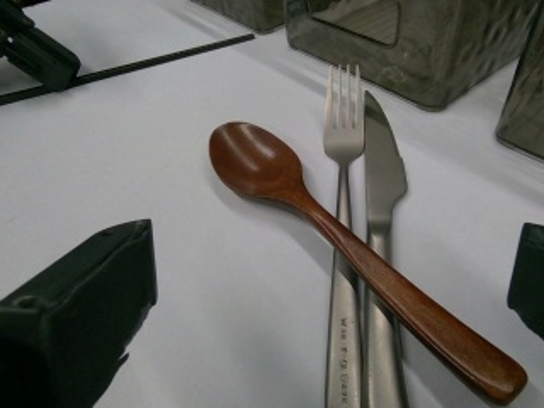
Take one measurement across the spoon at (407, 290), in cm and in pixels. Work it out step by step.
Real size ≈ 17.4 cm
Endpoints: (214, 130), (522, 385)
Size in the image = √((522 − 214)² + (385 − 130)²) = 400 px
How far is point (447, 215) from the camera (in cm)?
17.2
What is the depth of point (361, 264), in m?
0.14
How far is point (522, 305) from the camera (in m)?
0.09
